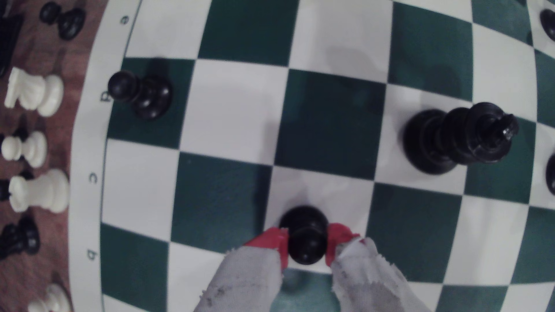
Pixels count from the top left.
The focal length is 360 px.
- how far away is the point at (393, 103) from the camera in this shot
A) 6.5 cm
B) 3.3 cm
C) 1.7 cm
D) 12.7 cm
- D) 12.7 cm
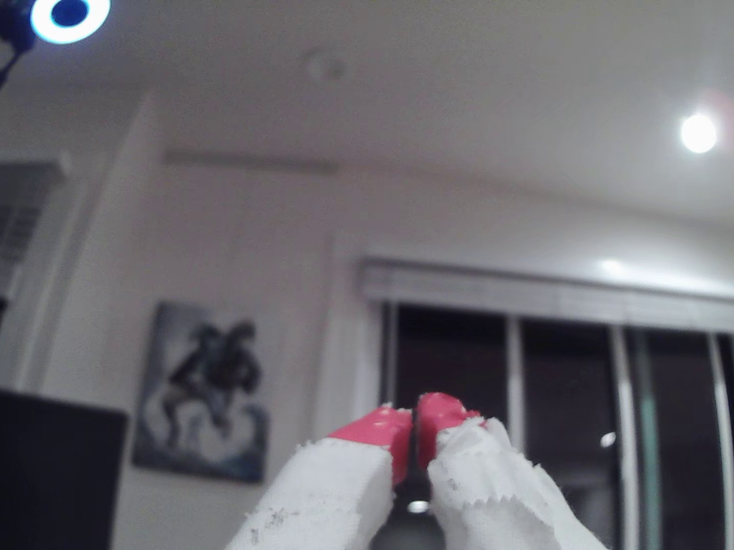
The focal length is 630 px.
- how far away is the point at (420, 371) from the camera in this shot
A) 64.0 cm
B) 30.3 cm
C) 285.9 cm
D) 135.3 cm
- D) 135.3 cm
